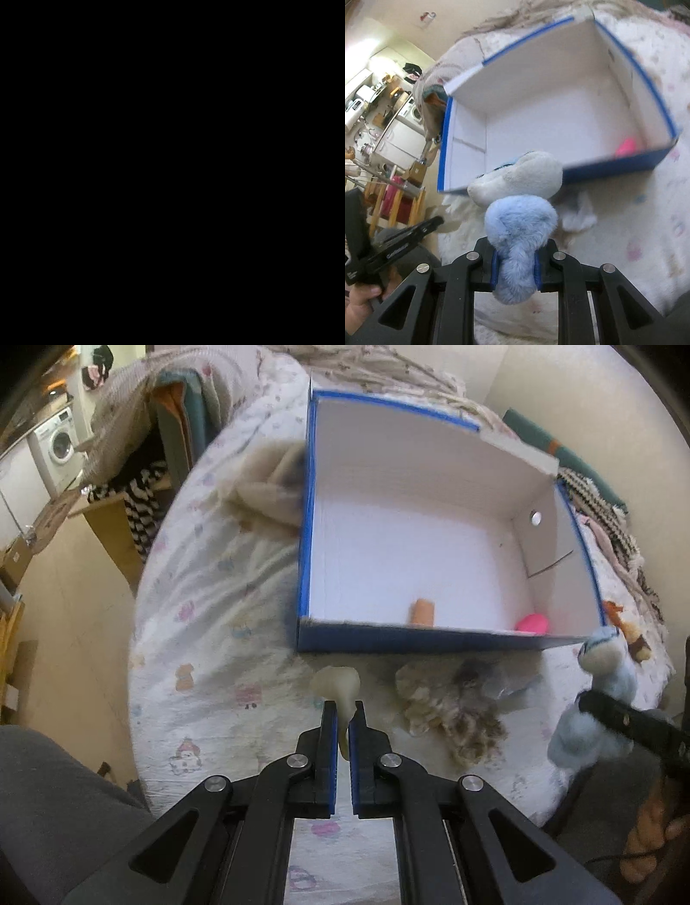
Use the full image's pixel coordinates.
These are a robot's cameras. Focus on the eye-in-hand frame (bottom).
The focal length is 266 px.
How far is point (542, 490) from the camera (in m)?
0.252
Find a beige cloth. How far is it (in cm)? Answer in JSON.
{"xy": [268, 491], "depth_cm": 26.8}
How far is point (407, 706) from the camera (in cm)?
23.1
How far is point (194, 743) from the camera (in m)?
0.181
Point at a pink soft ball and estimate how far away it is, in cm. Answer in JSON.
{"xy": [533, 623], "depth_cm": 26.8}
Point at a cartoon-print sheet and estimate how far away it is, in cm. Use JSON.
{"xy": [207, 612], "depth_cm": 23.4}
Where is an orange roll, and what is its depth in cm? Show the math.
Location: (421, 612)
Endpoints: (408, 611), (435, 614)
Apparent size = √((435 - 408)² + (614 - 611)²) = 27 px
Actual size ≈ 2.8 cm
Depth = focal length × actual size / apparent size = 266 × 2.8 / 27 = 27.6 cm
